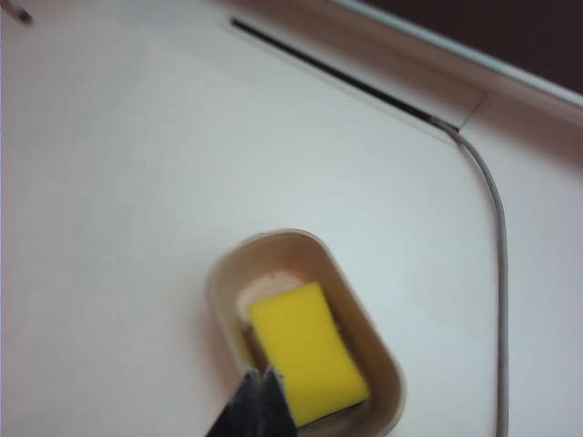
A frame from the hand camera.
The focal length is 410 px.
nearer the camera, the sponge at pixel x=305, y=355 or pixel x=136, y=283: the sponge at pixel x=305, y=355
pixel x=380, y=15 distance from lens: 22 in
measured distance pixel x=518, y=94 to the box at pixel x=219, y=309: 17 in
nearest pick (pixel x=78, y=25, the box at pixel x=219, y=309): the box at pixel x=219, y=309
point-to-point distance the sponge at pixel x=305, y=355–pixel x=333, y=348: 1 in
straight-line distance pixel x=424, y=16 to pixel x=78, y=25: 20 in
